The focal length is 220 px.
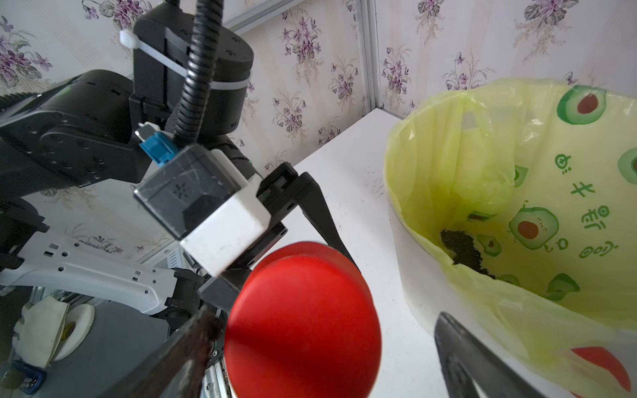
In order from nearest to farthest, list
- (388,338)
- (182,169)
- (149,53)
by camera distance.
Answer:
(182,169), (149,53), (388,338)

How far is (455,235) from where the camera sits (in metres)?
0.443

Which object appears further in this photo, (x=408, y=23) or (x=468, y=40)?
(x=408, y=23)

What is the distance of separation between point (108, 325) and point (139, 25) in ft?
2.438

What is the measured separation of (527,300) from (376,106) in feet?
2.713

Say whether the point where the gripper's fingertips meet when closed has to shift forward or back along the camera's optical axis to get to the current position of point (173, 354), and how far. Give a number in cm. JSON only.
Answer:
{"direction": "back", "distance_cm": 2.1}

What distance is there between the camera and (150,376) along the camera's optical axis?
0.065m

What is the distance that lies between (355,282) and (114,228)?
0.783 meters

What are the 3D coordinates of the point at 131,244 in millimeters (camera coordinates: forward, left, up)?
(662, 562, -130)

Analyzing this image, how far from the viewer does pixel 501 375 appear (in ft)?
0.208

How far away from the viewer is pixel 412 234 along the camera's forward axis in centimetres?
19.1

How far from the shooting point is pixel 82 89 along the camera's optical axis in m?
0.172

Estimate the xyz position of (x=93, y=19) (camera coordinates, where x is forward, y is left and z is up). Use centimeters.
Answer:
(41.2, 42.2, 30.8)

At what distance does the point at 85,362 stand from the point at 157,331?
0.614 ft

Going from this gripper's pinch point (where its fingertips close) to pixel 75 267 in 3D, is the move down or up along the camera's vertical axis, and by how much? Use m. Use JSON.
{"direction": "down", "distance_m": 0.037}

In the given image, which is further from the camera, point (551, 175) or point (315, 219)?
point (551, 175)

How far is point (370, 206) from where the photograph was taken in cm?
58.8

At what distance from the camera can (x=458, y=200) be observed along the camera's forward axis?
0.380 m

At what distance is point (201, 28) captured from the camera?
88 millimetres

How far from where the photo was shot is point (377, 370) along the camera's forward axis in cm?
9.4

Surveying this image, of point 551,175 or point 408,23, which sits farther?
point 408,23

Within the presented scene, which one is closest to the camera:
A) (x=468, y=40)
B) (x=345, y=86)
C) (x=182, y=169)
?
(x=182, y=169)

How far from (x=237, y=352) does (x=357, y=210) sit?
1.703 ft

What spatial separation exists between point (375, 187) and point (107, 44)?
2.132ft

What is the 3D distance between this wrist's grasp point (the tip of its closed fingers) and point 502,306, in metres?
0.132

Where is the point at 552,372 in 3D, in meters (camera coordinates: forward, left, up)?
(0.142, -0.147, -0.104)

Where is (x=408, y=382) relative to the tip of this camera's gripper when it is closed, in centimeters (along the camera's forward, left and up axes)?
(26.9, -14.3, -23.0)
